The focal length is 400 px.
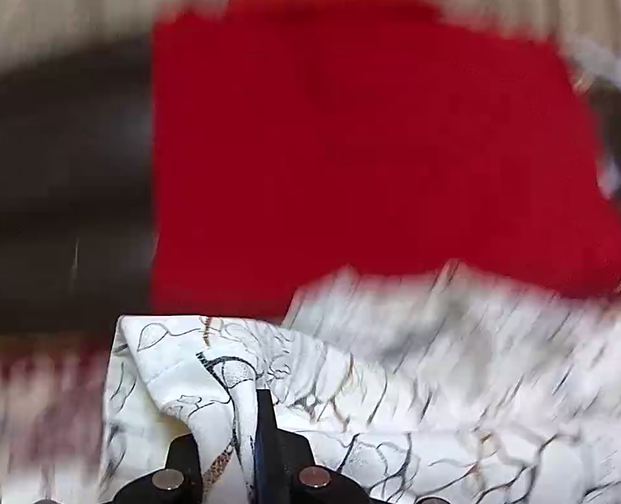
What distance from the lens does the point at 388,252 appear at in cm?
49.5

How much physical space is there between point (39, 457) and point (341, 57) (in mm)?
646

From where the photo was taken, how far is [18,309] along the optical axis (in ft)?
1.333

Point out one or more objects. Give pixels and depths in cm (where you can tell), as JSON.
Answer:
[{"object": "red cloth", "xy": [361, 146], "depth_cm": 54.0}, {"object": "floral blanket", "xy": [458, 467]}, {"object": "white garment", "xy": [457, 435]}]

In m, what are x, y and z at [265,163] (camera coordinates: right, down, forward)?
(-0.055, -0.115, 0.501)

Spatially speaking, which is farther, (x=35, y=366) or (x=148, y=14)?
(x=148, y=14)

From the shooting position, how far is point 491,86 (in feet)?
1.991

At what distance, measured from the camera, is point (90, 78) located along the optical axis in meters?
0.527

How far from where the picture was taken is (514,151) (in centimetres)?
58.1

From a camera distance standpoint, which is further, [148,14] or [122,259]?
[148,14]

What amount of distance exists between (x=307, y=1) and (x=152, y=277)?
0.528 meters

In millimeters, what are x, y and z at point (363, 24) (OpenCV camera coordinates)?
(106, -388, 596)

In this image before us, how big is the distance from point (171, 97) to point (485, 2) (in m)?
0.882

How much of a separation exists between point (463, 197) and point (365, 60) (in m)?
0.261

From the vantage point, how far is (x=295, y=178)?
0.503m

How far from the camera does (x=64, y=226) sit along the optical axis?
45.5 cm

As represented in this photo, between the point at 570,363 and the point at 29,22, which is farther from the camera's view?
the point at 29,22

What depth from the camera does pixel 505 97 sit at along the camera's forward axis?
1.991 feet
